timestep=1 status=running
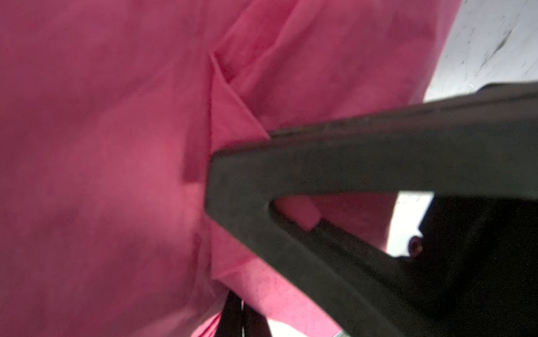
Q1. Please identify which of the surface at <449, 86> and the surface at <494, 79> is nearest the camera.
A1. the surface at <449, 86>

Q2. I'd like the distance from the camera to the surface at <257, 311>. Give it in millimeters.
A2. about 77 mm

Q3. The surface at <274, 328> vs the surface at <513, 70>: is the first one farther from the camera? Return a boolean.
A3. false

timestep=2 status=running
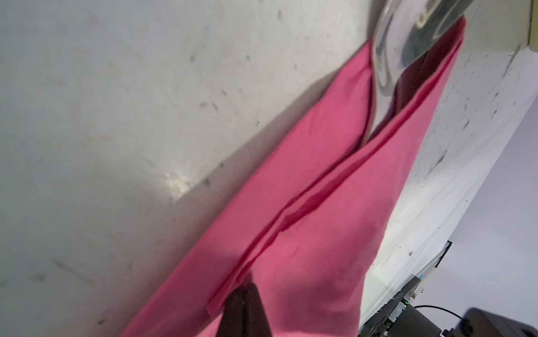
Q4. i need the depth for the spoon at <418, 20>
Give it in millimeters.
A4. about 82 mm

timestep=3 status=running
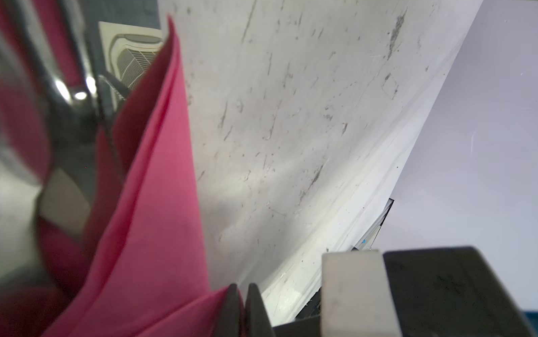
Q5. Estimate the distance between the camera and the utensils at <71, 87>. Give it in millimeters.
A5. about 43 mm

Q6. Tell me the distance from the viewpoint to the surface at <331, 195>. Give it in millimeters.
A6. about 215 mm

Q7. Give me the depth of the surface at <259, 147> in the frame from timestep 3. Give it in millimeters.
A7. about 103 mm

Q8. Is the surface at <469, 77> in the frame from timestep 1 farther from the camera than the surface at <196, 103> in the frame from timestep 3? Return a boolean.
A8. true

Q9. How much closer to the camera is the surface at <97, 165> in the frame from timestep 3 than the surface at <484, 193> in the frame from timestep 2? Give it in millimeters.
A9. 515 mm

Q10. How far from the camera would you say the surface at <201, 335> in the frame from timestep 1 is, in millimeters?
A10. about 85 mm

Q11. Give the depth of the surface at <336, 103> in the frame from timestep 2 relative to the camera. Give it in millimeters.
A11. about 79 mm

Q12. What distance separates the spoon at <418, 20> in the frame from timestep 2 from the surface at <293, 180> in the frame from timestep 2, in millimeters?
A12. about 65 mm

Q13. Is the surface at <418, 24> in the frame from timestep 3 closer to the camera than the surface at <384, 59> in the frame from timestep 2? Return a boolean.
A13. false

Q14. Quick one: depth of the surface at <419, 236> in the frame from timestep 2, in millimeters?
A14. about 320 mm

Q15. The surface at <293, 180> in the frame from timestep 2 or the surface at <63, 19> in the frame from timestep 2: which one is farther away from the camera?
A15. the surface at <293, 180> in the frame from timestep 2

